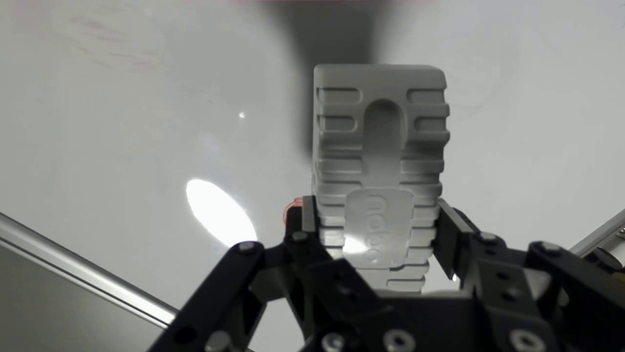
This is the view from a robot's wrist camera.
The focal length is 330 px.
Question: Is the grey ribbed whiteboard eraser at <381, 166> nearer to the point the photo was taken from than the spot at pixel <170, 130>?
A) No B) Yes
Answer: B) Yes

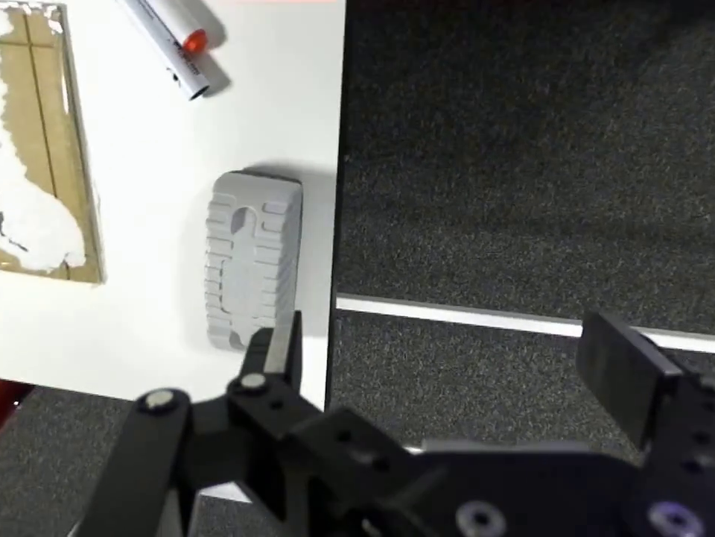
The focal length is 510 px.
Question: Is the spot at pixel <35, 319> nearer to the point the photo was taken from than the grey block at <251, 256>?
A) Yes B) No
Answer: B) No

